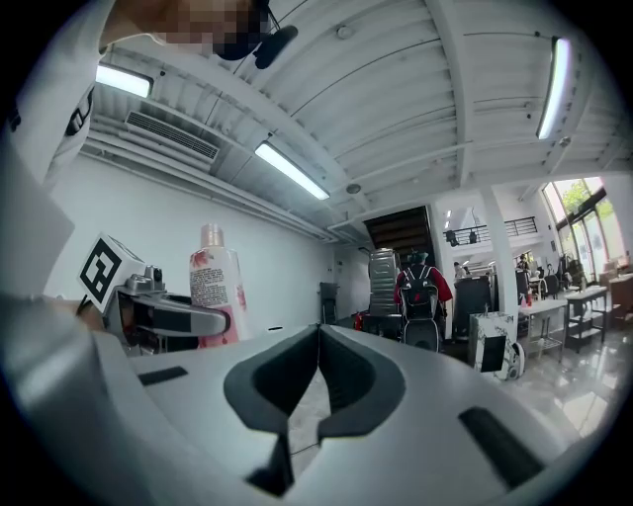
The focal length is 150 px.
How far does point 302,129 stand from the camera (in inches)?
58.01

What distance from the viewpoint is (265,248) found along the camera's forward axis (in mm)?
2949

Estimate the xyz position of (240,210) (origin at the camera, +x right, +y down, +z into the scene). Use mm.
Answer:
(-1518, -781, 2610)

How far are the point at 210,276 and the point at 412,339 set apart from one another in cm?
179.4

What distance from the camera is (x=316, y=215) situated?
3.669 meters

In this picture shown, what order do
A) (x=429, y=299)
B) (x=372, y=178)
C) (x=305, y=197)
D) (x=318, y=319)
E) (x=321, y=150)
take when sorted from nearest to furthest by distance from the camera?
(x=429, y=299), (x=321, y=150), (x=372, y=178), (x=305, y=197), (x=318, y=319)

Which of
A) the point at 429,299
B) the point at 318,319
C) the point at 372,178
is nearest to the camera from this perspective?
the point at 429,299

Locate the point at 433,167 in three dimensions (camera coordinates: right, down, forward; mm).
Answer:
(1803, -1336, 1832)

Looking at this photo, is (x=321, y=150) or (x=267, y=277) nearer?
(x=321, y=150)

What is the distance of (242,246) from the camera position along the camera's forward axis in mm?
2557

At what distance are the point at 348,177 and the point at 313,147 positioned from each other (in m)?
0.837

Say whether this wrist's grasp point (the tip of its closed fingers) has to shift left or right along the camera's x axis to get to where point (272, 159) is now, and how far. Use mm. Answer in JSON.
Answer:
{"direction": "left", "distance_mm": 546}

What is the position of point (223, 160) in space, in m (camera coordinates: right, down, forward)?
(-1.521, -1.432, 1.880)

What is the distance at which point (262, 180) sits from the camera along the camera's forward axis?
2.419 metres

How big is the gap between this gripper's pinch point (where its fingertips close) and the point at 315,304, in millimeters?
3956

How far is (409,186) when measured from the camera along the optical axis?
2.371 meters

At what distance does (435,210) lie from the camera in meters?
2.306

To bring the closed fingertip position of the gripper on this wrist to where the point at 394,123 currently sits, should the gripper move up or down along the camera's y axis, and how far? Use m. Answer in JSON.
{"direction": "up", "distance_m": 1.563}

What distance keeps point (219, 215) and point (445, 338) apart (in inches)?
171.33

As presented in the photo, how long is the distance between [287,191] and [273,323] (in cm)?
267.3

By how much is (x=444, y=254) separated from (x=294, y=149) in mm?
2922

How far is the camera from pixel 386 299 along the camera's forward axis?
268.9cm

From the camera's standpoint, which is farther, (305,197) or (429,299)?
(305,197)

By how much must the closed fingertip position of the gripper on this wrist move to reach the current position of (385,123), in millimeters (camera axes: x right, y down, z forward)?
(770, -1559, 1227)

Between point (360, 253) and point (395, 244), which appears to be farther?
point (360, 253)

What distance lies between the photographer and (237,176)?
227.1cm

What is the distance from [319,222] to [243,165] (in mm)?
2298
